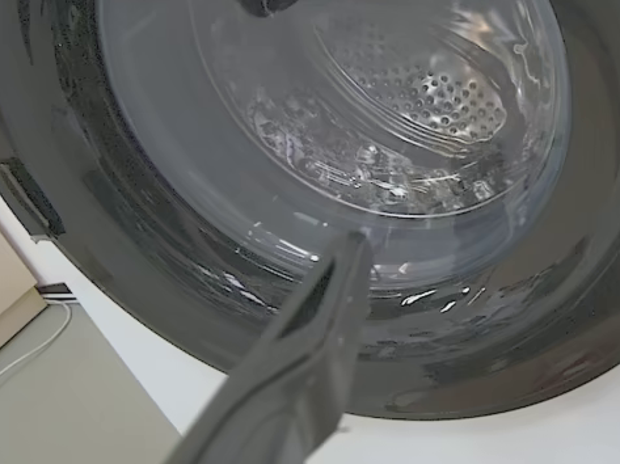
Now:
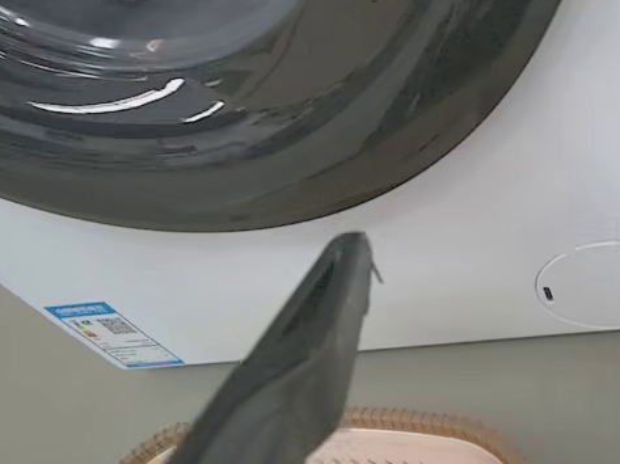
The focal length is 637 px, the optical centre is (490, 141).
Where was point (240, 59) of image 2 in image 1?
[461, 282]
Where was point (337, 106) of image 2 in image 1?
[528, 319]
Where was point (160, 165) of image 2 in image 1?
[373, 353]
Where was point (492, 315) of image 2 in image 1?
out of view
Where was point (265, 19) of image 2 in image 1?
[479, 248]
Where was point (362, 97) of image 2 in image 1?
[549, 313]
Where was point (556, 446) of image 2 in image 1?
out of view
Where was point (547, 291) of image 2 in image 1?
out of view
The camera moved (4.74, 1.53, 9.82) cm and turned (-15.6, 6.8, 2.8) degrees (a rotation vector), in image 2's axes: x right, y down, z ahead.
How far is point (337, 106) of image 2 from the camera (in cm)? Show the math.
In image 1: (528, 319)
Lens distortion: small
Without the rotation = (528, 319) rotated by (15.6, -6.8, -2.8) degrees = (456, 141)
Shift in x = 456 - 337 = 119 px
Pixels from centre = 456 - 490 = -34 px
Depth = (focal length * move right - pixels from centre * move ahead) / shift = (637 * 4.74 - (-34) * 9.82) / 119 = (3019.38 - (-333.88)) / 119 = 3353.26 / 119 = 28.2 cm
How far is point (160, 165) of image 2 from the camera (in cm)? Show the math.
In image 1: (373, 353)
Lens distortion: small
Without the rotation = (373, 353) rotated by (15.6, -6.8, -2.8) degrees = (307, 182)
Shift in x = 307 - 160 = 147 px
Pixels from centre = 307 - 490 = -183 px
Depth = (focal length * move right - pixels from centre * move ahead) / shift = (637 * 4.74 - (-183) * 9.82) / 147 = (3019.38 - (-1797.06)) / 147 = 4816.44 / 147 = 32.8 cm
